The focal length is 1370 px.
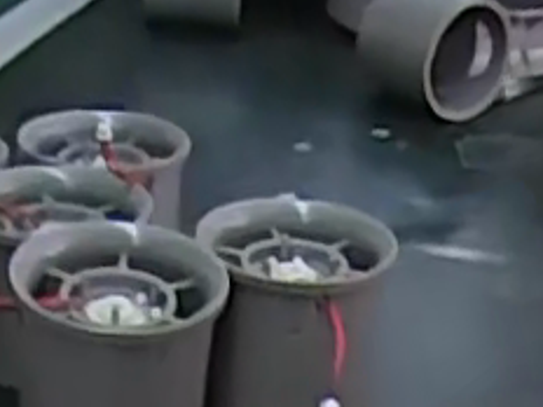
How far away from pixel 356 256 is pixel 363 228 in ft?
0.033

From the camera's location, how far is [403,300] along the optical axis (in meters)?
0.492

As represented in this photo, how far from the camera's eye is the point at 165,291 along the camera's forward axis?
0.365 metres

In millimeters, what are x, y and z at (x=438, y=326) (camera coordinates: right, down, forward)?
(60, 44, 488)

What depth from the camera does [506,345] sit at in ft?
1.606

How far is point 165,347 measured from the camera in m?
0.345

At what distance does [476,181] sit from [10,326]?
28.7cm

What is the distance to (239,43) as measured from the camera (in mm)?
766

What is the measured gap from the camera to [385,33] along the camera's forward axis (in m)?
0.701

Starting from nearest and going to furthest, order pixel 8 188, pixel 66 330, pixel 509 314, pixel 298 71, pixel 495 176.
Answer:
1. pixel 66 330
2. pixel 8 188
3. pixel 509 314
4. pixel 495 176
5. pixel 298 71

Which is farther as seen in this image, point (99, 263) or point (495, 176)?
point (495, 176)

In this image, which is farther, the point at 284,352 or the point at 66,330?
the point at 284,352

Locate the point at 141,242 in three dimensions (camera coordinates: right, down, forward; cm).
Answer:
(-3.6, 1.1, 37.9)

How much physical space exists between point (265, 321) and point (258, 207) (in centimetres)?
4.6

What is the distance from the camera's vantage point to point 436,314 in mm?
487

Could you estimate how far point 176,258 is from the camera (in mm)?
376

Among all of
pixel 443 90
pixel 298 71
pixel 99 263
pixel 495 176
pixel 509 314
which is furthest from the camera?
pixel 298 71

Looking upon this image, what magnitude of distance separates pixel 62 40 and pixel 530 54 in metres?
0.259

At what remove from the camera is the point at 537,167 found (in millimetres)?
613

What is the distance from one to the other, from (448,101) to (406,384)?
0.197 m

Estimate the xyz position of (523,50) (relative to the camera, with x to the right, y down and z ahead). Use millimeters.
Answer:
(129, -78, 710)

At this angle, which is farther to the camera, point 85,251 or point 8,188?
point 8,188

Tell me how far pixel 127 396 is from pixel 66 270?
39 mm
